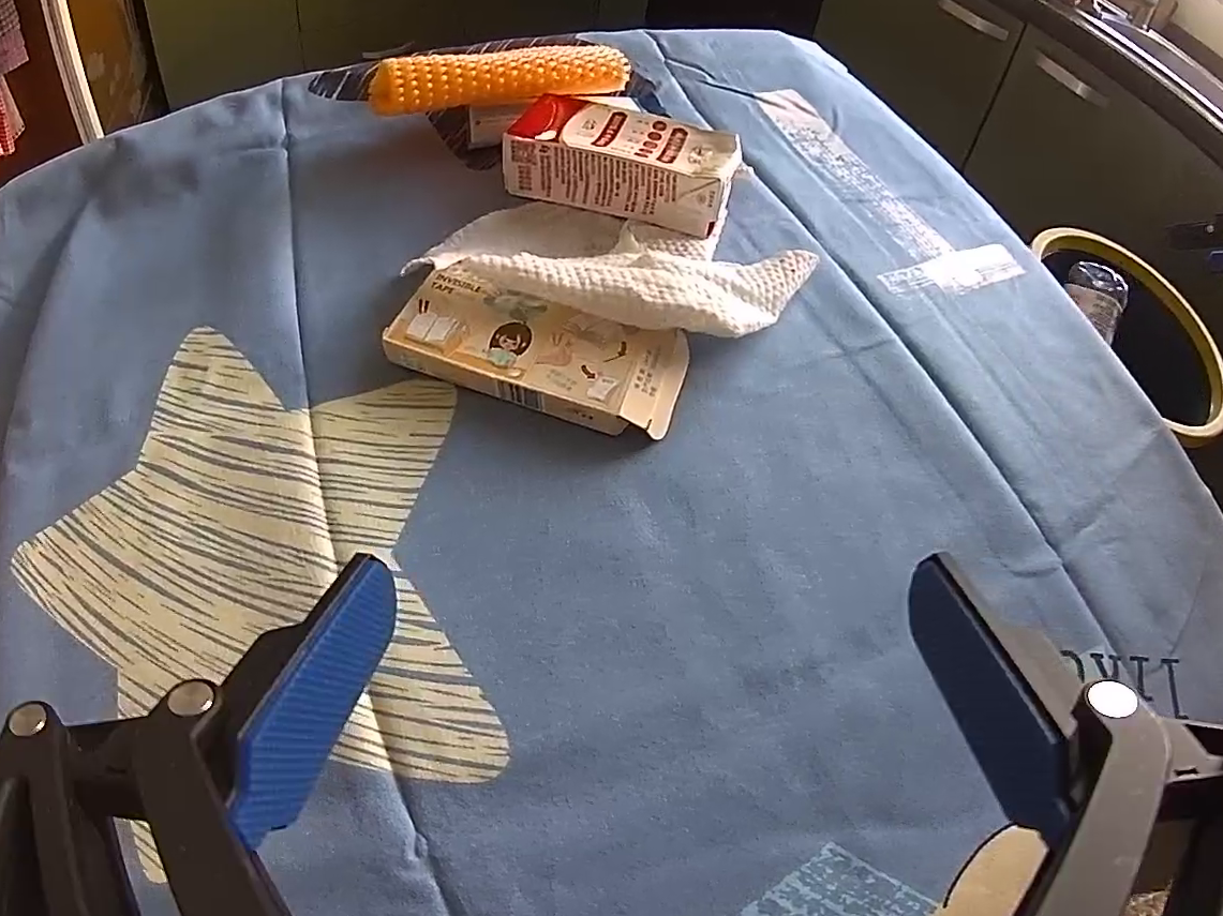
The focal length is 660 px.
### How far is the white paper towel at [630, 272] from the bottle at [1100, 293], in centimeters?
Best guess: 46 cm.

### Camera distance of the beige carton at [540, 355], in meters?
Roughly 0.25 m from the viewpoint.

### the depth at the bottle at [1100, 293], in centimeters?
48 cm from the camera.

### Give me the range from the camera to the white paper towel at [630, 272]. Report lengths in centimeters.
Looks like 27 cm.

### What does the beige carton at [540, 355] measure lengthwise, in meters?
0.12 m, roughly.

